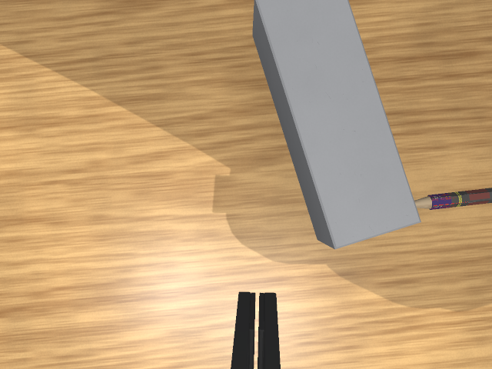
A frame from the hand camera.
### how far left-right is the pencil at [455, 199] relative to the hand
Probably 11.7 cm to the right.

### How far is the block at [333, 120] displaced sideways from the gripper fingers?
Something like 3.6 cm to the right.

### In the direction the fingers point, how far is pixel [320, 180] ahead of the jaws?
Approx. 9.7 cm.

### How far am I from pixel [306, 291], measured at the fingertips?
Approximately 14.0 cm.

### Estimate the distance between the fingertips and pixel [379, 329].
Something like 16.2 cm.

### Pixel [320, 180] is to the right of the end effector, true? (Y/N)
Y.

